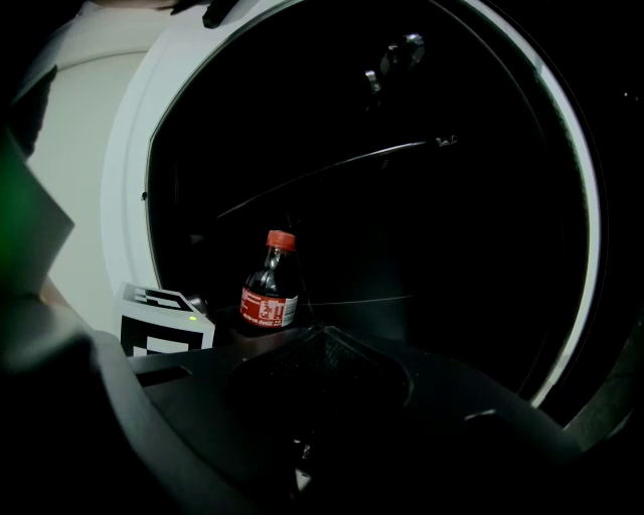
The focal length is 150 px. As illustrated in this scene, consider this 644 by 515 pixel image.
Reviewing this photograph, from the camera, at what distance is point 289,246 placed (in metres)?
0.15
